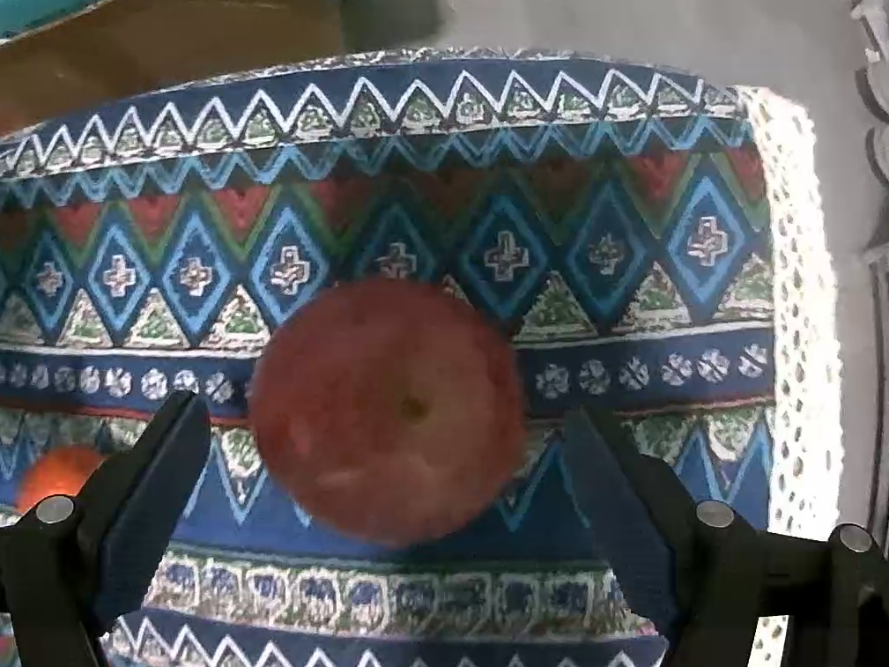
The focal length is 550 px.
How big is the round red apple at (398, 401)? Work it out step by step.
True span ≈ 6.5 cm
Edges: (297, 503), (484, 317)
Span in pixels = √((484 − 297)² + (503 − 317)²) = 264 px
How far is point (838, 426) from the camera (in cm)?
13.7
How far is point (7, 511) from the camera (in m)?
0.185
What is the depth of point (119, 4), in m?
0.313
